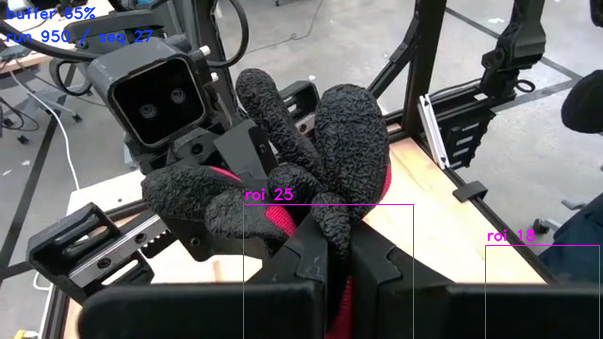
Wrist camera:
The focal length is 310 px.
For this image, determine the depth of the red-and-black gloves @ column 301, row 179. 0.10 metres
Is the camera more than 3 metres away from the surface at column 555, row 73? No
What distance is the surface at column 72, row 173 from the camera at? 2.00 metres
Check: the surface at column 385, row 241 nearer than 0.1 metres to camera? Yes
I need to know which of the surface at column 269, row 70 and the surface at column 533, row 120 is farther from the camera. The surface at column 269, row 70
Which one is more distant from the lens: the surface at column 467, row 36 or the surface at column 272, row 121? The surface at column 467, row 36
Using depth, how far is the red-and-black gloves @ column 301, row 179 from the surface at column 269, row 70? 2.69 metres
